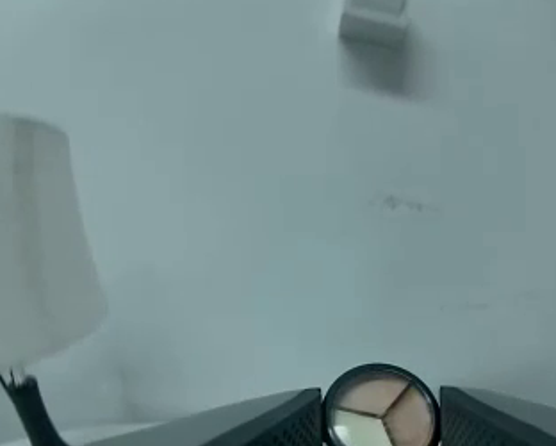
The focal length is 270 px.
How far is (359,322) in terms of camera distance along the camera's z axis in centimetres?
34.0

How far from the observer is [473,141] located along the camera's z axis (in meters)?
0.316

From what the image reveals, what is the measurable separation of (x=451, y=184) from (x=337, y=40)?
0.847 ft

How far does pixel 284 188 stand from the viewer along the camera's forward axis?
349 mm

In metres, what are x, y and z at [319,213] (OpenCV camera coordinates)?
(0.052, -0.013, 0.345)

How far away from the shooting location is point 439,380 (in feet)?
1.070

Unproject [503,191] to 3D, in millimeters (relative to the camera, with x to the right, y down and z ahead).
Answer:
(332, -60, 311)

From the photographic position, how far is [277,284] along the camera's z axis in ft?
1.156

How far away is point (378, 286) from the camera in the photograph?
1.105 feet

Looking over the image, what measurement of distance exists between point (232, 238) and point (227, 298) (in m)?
0.079

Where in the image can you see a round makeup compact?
(384, 423)

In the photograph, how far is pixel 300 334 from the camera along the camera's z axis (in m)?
0.350

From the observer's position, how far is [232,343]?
1.183ft

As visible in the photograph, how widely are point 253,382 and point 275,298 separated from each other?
5.13 inches

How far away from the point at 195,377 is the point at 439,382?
1.234 feet
